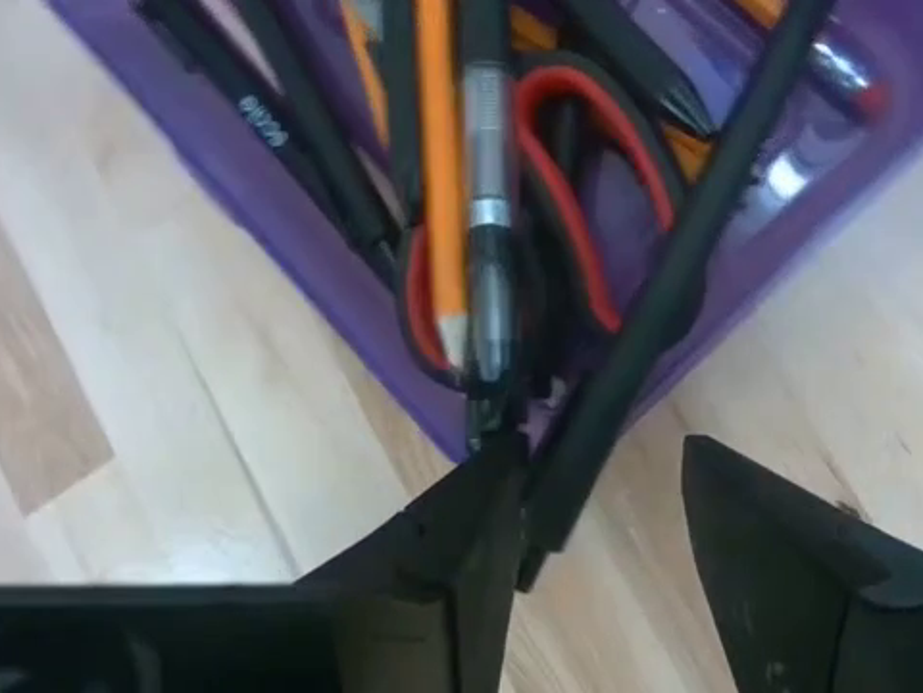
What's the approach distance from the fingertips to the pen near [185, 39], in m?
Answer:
0.105 m
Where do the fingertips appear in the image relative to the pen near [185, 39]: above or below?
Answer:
Below
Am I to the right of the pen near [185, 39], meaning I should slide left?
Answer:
Yes
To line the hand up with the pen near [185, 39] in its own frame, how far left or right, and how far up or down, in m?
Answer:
0.115 m left, then 0.077 m up
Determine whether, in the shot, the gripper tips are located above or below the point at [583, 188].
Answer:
Below
